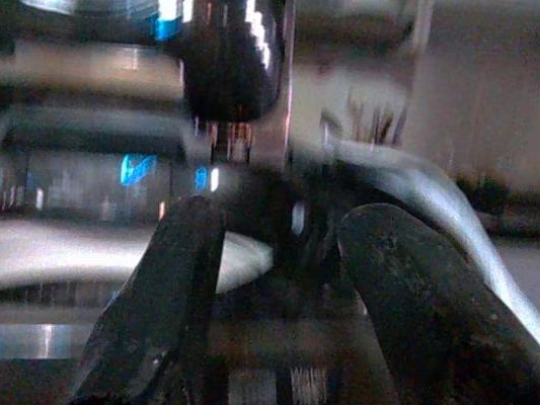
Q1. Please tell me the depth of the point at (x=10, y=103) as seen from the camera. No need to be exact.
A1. 474 millimeters

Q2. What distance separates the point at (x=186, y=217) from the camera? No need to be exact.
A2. 85 millimeters

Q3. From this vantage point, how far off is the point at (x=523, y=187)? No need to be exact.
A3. 935 millimeters

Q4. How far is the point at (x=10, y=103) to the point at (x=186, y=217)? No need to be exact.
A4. 501 millimeters

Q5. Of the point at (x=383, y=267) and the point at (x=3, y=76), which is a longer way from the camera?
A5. The point at (x=3, y=76)

